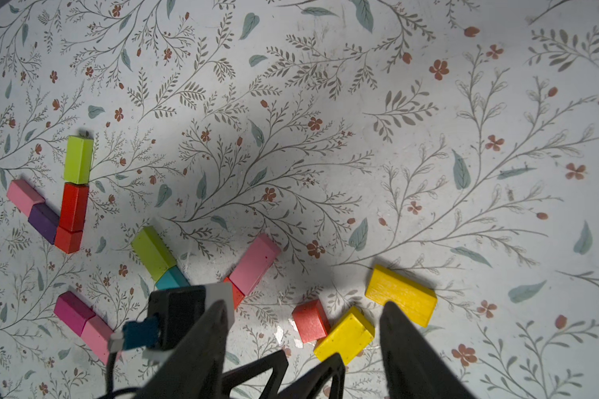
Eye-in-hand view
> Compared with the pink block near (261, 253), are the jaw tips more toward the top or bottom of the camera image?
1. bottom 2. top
1.
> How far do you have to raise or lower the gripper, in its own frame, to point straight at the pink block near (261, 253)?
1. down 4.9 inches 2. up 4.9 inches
1.
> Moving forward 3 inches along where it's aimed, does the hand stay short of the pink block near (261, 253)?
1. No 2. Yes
2.
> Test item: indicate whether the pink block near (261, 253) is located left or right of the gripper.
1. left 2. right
1.
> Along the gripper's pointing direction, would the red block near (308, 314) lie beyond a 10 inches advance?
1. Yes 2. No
2.
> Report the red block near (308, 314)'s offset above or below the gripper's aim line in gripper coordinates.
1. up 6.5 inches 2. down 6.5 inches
2.
